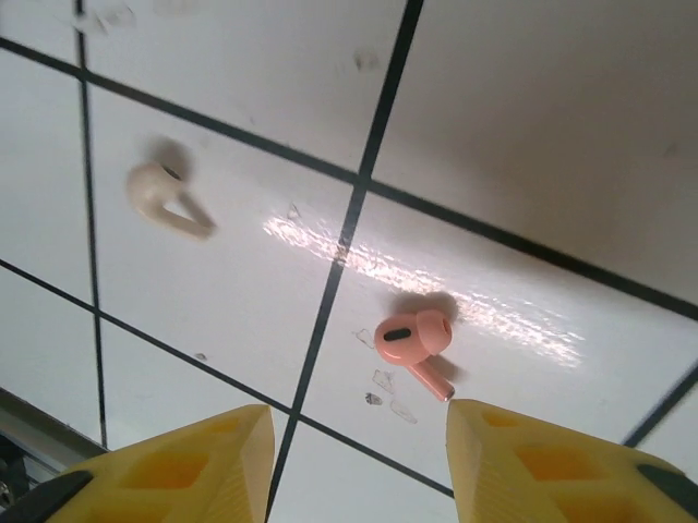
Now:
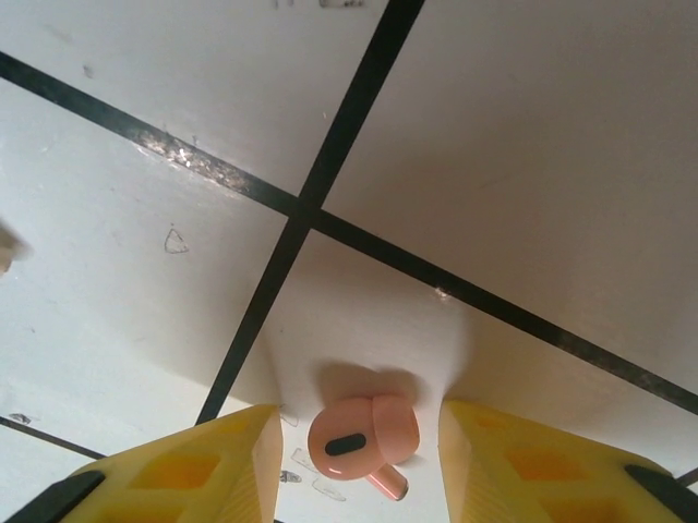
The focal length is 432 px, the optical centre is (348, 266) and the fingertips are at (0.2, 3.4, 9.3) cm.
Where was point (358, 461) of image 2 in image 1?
[407, 349]
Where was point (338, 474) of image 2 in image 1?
[396, 359]
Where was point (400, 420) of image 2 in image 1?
[435, 321]
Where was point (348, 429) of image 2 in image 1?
[399, 325]
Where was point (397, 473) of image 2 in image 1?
[444, 380]
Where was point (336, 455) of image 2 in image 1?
[391, 341]
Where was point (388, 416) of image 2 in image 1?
[426, 319]
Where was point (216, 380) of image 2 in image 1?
[317, 315]
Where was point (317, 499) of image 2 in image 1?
[396, 422]
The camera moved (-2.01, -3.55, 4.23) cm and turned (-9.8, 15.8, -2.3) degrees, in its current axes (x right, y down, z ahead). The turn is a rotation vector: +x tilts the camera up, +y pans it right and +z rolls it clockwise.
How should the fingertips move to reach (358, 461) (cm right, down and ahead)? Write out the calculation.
Same point in image 1: (407, 349)
Lens distortion: small
With the camera's turn undone = (407, 349) rotated by (9.8, -15.8, 2.3) degrees = (285, 274)
Parallax in y = 274 - 461 = -187 px
Pixels from centre = 274 - 266 = 8 px
Depth = (focal length * move down - pixels from centre * move ahead) / parallax = (432 * (-3.55) - 8 * 4.23) / (-187) = (-1533.6 - 33.84) / (-187) = -1567.44 / (-187) = 8.4 cm
Right of the camera = (x - centre x) * depth / focal length = (358 - 348) * 8.4 / 432 = 0.2 cm
Down from the camera = (y - centre y) * depth / focal length = (461 - 266) * 8.4 / 432 = 3.8 cm
Offset = (right, down, depth) - fingertips = (0.2, 3.8, 8.4) - (0.2, 3.4, 9.3) = (0.0, 0.4, -0.9) cm
Is that point where the fingertips would close? yes
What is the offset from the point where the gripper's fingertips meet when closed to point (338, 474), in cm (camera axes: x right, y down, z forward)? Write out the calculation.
Same point in image 1: (396, 359)
Lens distortion: small
With the camera's turn undone = (396, 359) rotated by (9.8, -15.8, 2.3) degrees = (274, 283)
Parallax in y = 283 - 474 = -191 px
Pixels from centre = 283 - 266 = 17 px
Depth = (focal length * move down - pixels from centre * move ahead) / parallax = (432 * (-3.55) - 17 * 4.23) / (-191) = (-1533.6 - 71.91) / (-191) = -1605.51 / (-191) = 8.4 cm
Right of the camera = (x - centre x) * depth / focal length = (338 - 348) * 8.4 / 432 = -0.2 cm
Down from the camera = (y - centre y) * depth / focal length = (474 - 266) * 8.4 / 432 = 4.0 cm
Offset = (right, down, depth) - fingertips = (-0.2, 4.0, 8.4) - (0.2, 3.4, 9.3) = (-0.4, 0.6, -0.9) cm
Is that point where the fingertips would close? yes
